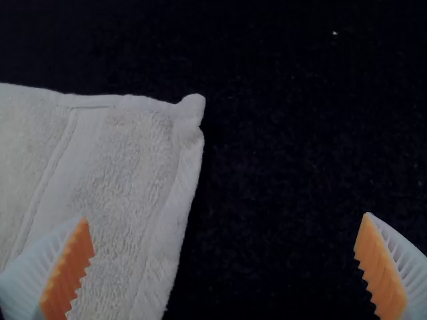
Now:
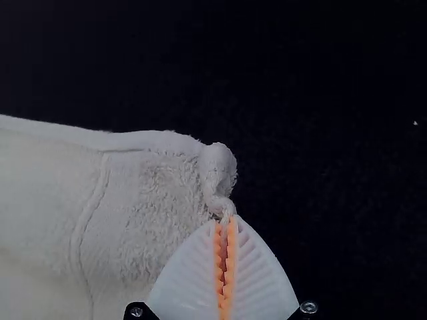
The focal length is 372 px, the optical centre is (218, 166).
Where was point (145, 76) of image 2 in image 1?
[71, 21]
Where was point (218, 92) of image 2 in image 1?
[136, 24]
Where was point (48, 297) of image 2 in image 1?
out of view
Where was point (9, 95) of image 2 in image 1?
out of view
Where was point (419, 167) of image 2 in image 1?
[341, 73]
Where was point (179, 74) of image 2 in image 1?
[102, 15]
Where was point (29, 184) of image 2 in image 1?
out of view
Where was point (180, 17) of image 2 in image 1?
out of view
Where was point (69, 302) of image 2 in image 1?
out of view
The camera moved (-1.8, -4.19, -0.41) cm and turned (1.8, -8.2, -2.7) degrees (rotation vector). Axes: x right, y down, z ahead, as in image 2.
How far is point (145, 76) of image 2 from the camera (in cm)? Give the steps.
Same point in image 1: (71, 21)
Lens distortion: too large to triangulate
Depth by eye ≈ 26.6 cm
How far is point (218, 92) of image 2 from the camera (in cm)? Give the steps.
Same point in image 1: (136, 24)
Lens distortion: too large to triangulate
Depth by eye ≈ 23.9 cm
